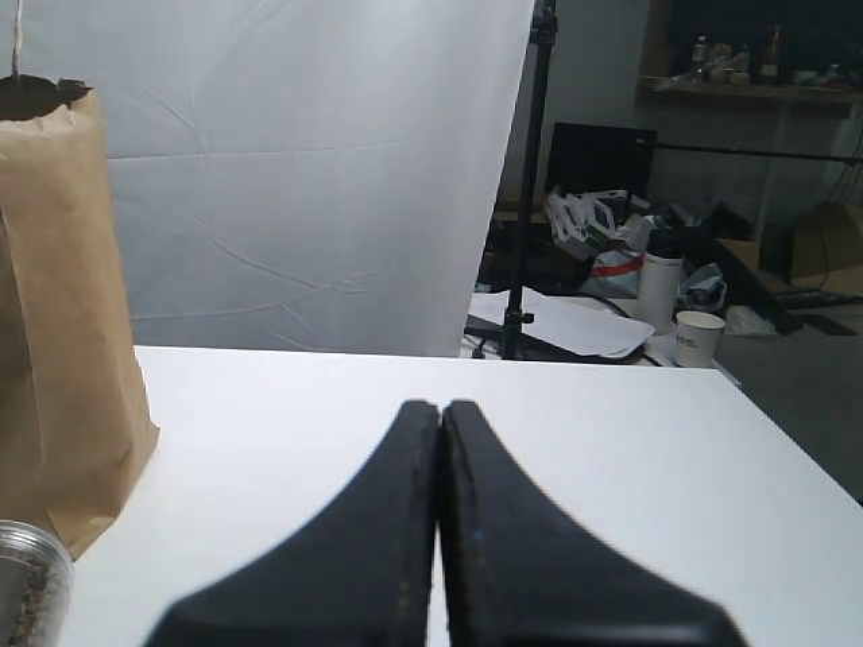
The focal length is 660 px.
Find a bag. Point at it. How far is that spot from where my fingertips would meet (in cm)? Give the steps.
Where the fingertips would meet: pixel (438, 482), depth: about 12.0 cm
Bag: pixel (54, 309), depth: about 34.4 cm
Ahead = object depth - fingertip depth = 34.4 - 12.0 = 22.4 cm
Right of the fingertips: about -19.4 cm
Down from the fingertips: about -2.7 cm
Distance = sqrt(ahead^2 + right^2 + down^2) = sqrt(22.4^2 + (-19.4)^2 + (-2.7)^2) = 29.8 cm
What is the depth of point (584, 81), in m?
3.310
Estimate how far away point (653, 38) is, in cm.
326.7
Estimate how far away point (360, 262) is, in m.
1.031
